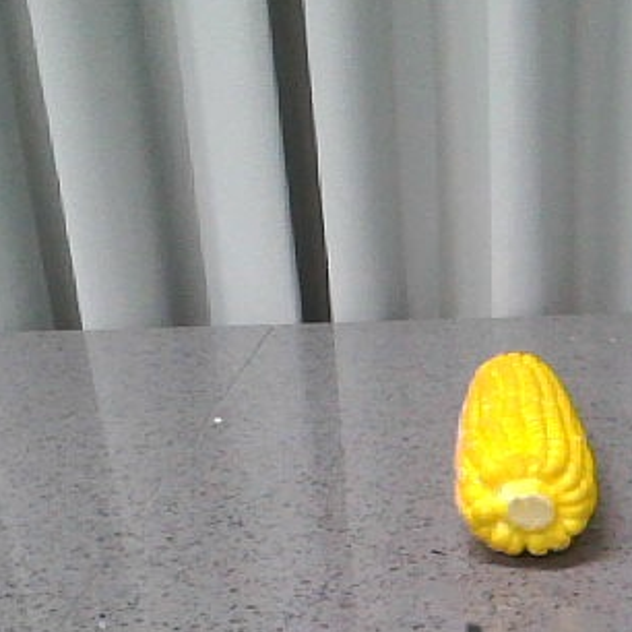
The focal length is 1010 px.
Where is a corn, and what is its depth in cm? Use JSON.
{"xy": [525, 449], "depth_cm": 35.4}
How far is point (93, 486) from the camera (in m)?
0.446
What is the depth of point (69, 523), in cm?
41.0
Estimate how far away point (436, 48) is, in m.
0.650
